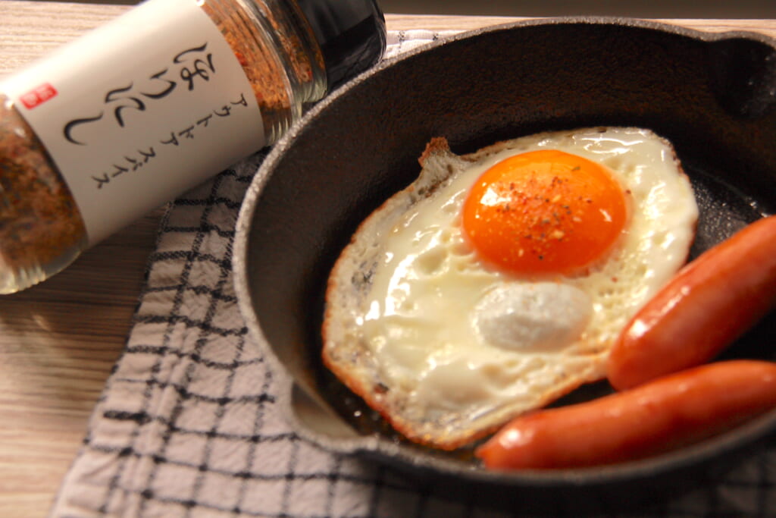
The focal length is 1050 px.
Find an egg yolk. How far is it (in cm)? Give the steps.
Position in the image: (545, 212)
Endpoints: (464, 218), (625, 207)
Apparent span = sqrt((625 - 464)^2 + (218 - 207)^2) = 161 px
Physical span ≈ 4.0 cm
Distance from the camera = focal length * physical span / apparent span = 1050 * 4.0 / 161 = 26.1 cm
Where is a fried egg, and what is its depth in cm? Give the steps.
Position in the image: (503, 277)
Endpoints: (345, 382), (677, 161)
Apparent span = sqrt((677 - 345)^2 + (382 - 161)^2) = 399 px
Physical span ≈ 9.8 cm
Distance from the camera = focal length * physical span / apparent span = 1050 * 9.8 / 399 = 25.8 cm
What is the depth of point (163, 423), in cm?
24.6
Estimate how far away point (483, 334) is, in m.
0.25
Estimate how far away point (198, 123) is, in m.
0.28
